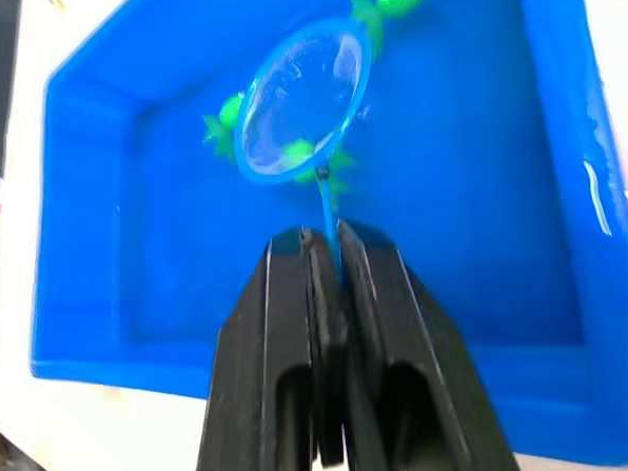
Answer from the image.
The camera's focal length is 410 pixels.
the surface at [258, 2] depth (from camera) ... 196 millimeters
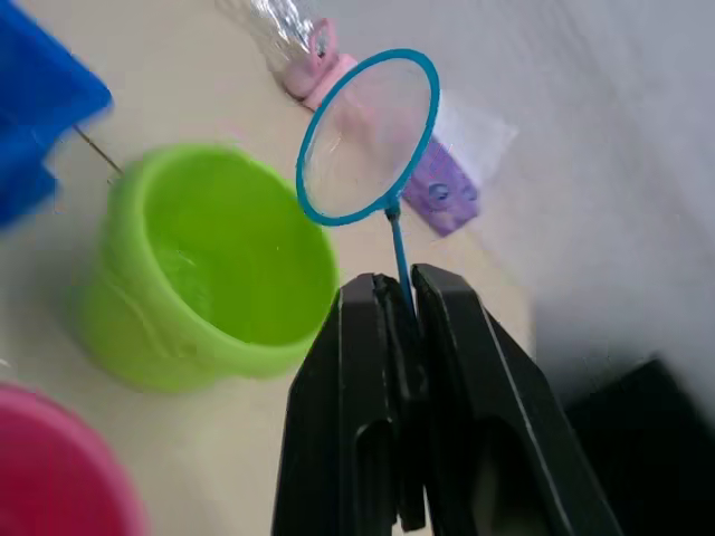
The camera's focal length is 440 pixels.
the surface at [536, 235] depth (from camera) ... 675 millimeters
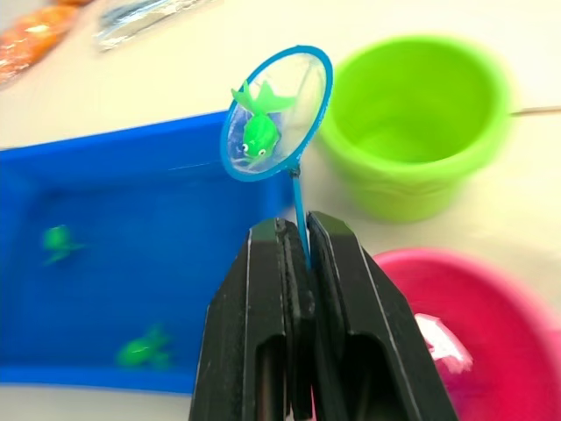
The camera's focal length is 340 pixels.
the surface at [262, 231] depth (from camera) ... 79 millimeters
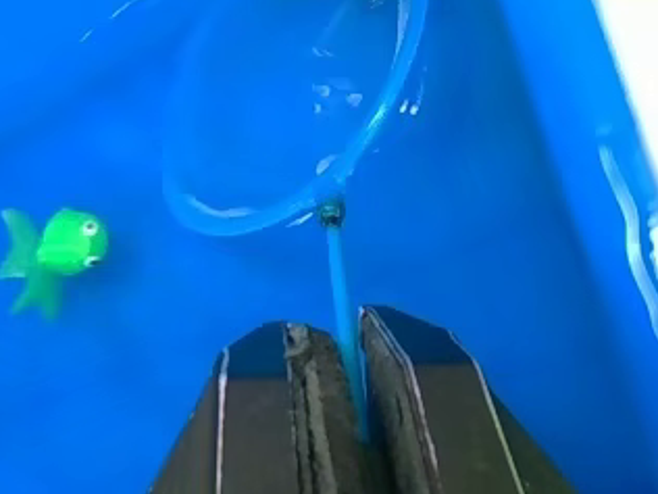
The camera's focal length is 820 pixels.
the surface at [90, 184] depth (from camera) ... 208 millimeters
